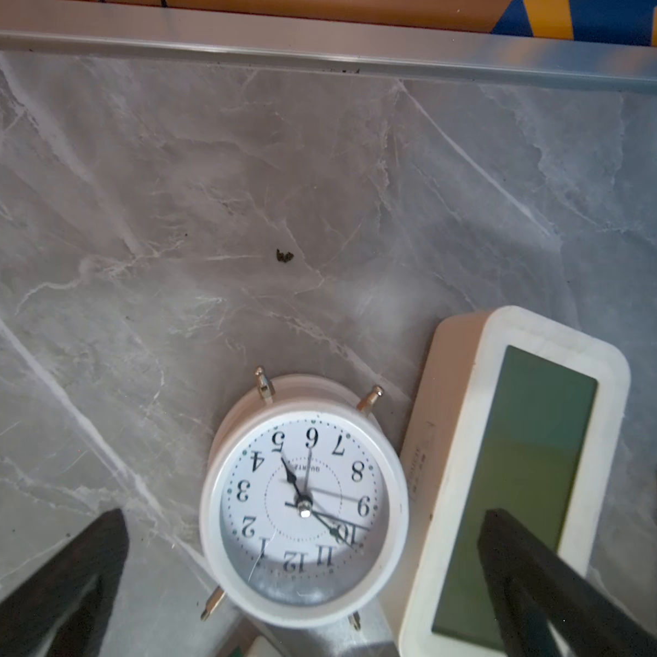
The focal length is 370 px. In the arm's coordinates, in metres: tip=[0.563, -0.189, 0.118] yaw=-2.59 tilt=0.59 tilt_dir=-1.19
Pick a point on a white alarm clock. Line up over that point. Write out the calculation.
White alarm clock: at (304, 501)
Spot straight below the gripper: (294, 472)
Offset right in the image ≈ 0.004 m
Offset up in the image ≈ -0.011 m
Image right, in the arm's axes = (cos(yaw), sin(yaw)) = (cos(-2.59), sin(-2.59)) = (-0.852, -0.524)
Image up, in the arm's axes = (-sin(yaw), cos(yaw)) = (0.524, -0.852)
Move = offset right × image right + offset up × image up = 0.004 × (-0.852, -0.524) + (-0.011) × (0.524, -0.852) = (-0.009, 0.007) m
Target = tip + move = (0.563, -0.189) + (-0.009, 0.007) = (0.554, -0.182) m
Distance to move = √((-0.009)² + 0.007²) = 0.011 m
Lined up to begin with (within 0.02 m)? 0.011 < 0.02, so yes
